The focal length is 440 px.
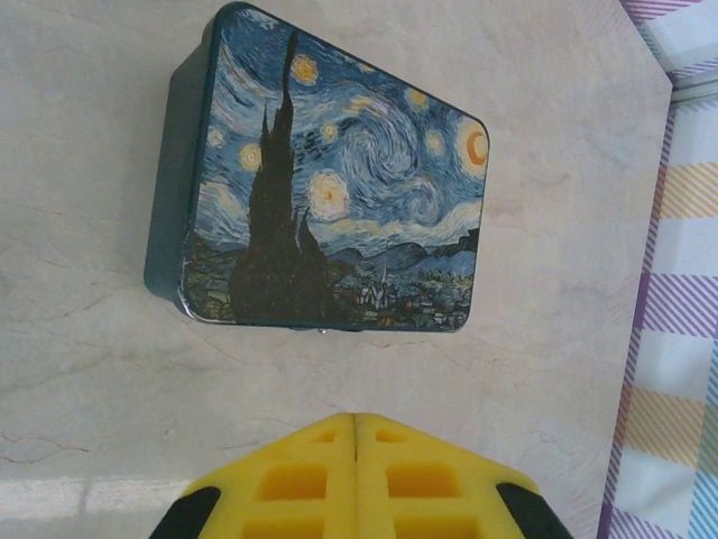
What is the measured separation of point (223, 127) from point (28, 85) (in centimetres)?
9.9

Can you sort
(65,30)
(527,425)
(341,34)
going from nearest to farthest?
(65,30) < (341,34) < (527,425)

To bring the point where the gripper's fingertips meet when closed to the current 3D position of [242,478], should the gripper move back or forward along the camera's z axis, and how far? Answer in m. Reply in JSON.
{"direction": "back", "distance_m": 0.028}

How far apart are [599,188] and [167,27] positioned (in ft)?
1.624

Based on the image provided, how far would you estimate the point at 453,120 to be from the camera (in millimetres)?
250

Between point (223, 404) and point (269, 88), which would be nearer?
point (269, 88)

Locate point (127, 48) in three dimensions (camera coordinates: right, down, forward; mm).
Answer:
(-111, -110, 215)

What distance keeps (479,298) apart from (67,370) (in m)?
0.313

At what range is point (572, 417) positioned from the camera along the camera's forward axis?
1.691ft

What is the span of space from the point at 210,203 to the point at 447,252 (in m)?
0.138

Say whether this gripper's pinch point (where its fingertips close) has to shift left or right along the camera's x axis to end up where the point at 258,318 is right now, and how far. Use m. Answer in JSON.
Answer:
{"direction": "left", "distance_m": 0.040}

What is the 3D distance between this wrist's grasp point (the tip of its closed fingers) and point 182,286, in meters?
0.101

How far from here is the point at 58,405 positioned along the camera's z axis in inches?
8.10

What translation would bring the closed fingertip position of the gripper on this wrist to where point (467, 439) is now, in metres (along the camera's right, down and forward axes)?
(0.103, 0.117, 0.303)

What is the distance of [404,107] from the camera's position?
0.741 ft

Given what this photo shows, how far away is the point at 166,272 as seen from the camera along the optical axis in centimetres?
18.1

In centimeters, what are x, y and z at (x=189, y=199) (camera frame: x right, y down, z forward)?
(-6.2, -2.7, 16.6)

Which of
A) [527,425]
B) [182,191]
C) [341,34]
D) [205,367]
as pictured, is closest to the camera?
[182,191]

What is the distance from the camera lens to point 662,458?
60.6cm

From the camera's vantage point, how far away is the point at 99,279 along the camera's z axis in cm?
21.3

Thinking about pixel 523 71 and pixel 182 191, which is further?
pixel 523 71

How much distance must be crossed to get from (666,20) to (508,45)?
350 millimetres

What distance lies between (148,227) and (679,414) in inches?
27.95

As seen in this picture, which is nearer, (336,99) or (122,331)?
(336,99)

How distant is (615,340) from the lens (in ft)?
1.894

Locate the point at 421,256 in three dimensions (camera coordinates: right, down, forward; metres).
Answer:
(0.037, -0.008, 0.240)

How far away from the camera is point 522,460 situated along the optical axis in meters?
0.453
